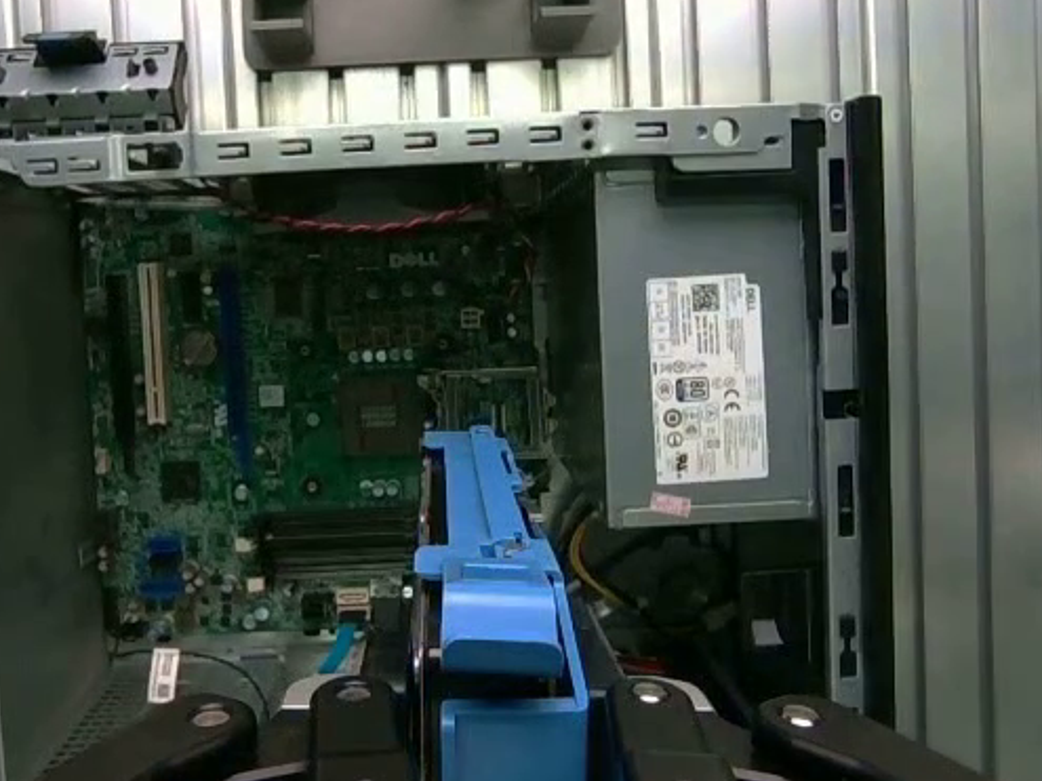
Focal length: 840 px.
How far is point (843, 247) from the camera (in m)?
0.300
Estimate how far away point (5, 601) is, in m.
0.321
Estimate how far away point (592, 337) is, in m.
0.326
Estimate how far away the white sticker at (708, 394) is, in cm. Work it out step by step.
Physical span: about 7.7 cm
Opposite edges: (703, 277), (713, 481)
Span in pixels = sqrt((713 - 703)^2 + (481 - 277)^2) = 204 px
Distance from the camera = focal length * physical span / span in pixels = 840 * 7.7 / 204 = 31.7 cm
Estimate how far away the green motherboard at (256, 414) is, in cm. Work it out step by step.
Physical span: about 24.5 cm
Opposite edges: (93, 424), (545, 399)
Span in pixels = sqrt((545 - 93)^2 + (424 - 399)^2) = 453 px
Distance from the camera = focal length * physical span / span in pixels = 840 * 24.5 / 453 = 45.4 cm
